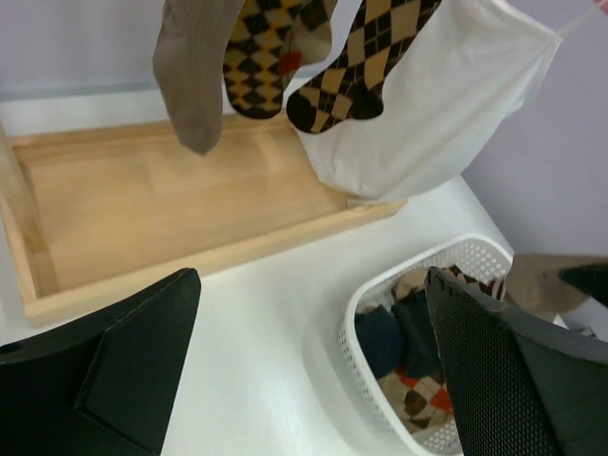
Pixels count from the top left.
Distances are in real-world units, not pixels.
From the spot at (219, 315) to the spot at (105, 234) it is 7in.
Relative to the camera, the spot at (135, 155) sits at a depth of 23in.
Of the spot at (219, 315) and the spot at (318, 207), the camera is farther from the spot at (318, 207).
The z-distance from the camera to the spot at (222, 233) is 23in.
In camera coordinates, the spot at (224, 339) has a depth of 20in.
